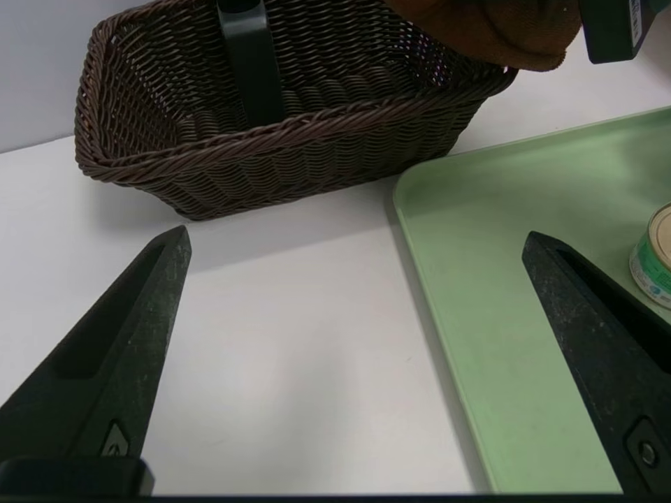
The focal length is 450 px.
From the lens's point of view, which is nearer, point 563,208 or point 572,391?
point 572,391

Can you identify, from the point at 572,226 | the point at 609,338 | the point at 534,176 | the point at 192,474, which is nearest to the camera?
the point at 609,338

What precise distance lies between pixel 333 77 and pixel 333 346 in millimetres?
273

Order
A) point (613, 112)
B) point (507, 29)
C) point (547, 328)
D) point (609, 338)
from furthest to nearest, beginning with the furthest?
point (613, 112), point (547, 328), point (507, 29), point (609, 338)

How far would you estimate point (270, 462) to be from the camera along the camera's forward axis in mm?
260

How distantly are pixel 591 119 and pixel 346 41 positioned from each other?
0.744 feet

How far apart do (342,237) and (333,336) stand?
0.082 m

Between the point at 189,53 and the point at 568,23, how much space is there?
31.2cm

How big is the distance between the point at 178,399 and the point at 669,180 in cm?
38.3

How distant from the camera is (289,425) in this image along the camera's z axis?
0.890ft

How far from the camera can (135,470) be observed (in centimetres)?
5.6

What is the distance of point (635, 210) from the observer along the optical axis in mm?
326

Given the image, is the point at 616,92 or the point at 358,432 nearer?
the point at 358,432

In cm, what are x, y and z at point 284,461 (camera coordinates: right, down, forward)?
(-3.0, 12.3, 26.0)

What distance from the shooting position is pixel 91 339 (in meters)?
0.077

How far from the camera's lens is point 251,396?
28.4 cm

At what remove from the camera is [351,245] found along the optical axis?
342 millimetres

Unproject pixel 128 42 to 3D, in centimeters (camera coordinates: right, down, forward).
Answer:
(-17.7, -17.9, 37.8)

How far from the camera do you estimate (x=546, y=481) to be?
0.237 meters

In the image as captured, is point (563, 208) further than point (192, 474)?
Yes

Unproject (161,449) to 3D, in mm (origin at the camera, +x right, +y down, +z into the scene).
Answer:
(-107, 122, 272)

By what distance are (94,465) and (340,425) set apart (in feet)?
0.749

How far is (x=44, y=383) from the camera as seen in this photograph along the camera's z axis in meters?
0.068
